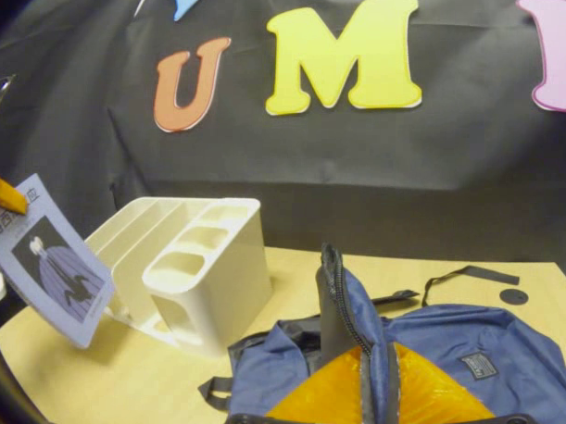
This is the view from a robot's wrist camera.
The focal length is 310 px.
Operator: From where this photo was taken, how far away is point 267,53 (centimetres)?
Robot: 65.9
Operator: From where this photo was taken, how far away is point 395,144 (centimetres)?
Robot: 54.1
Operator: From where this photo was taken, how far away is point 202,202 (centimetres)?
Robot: 58.9
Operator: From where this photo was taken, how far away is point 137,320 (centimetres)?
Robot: 47.5
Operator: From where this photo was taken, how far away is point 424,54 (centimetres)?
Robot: 46.8
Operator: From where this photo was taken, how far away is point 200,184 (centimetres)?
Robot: 83.8
